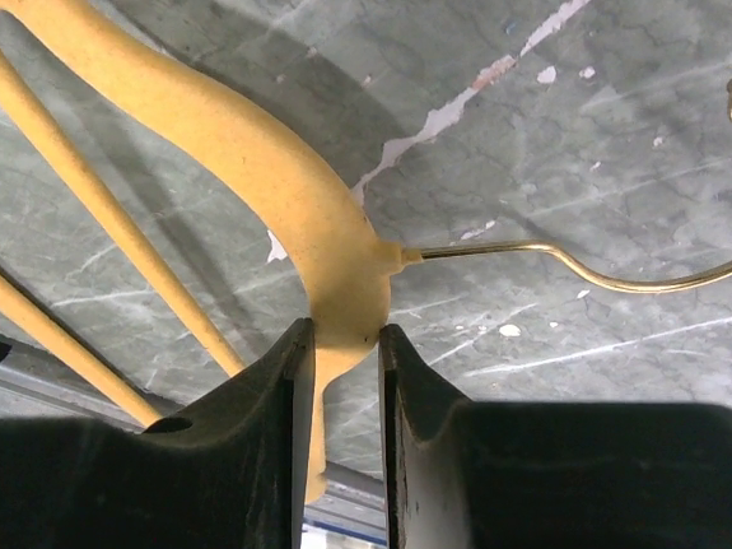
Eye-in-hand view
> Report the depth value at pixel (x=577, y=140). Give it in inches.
Around 4.8 in
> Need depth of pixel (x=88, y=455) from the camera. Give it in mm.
Around 37 mm
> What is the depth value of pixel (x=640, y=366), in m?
Around 0.198 m
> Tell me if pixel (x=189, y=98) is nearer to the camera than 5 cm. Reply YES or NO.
NO
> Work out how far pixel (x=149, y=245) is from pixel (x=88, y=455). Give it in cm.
Around 12.2 cm
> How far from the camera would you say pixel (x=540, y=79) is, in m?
Around 0.111 m
